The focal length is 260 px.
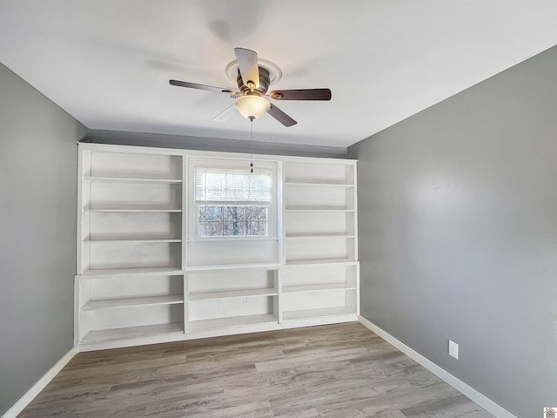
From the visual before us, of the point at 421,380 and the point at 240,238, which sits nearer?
the point at 421,380

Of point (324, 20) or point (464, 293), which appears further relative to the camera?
point (464, 293)

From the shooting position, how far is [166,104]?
2441 mm

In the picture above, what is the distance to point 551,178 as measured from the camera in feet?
5.31

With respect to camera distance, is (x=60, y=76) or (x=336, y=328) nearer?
(x=60, y=76)

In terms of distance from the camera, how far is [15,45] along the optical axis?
5.15 ft

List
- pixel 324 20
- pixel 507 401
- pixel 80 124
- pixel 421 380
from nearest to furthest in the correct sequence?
pixel 324 20 → pixel 507 401 → pixel 421 380 → pixel 80 124

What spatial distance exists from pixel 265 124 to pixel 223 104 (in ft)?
2.20

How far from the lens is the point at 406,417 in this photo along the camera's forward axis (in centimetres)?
191

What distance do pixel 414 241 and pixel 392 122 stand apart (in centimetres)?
133

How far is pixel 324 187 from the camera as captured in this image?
3.82m

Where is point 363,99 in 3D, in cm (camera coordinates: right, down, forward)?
(76, -98, 235)

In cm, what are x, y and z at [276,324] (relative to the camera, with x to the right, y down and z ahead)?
(-3, 149, 339)

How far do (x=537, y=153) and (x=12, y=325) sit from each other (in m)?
3.77

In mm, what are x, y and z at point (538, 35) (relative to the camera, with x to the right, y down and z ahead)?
(1480, -989, 1490)

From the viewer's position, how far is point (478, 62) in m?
1.76

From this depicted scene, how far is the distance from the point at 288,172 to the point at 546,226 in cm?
266

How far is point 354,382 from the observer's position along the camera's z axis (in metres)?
2.30

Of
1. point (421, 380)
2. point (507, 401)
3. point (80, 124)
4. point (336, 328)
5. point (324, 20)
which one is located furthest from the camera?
point (336, 328)

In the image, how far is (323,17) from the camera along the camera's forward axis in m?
1.36

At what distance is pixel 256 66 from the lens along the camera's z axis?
1.45 meters

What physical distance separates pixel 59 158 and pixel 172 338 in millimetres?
2246

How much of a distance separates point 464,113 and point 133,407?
11.6 ft
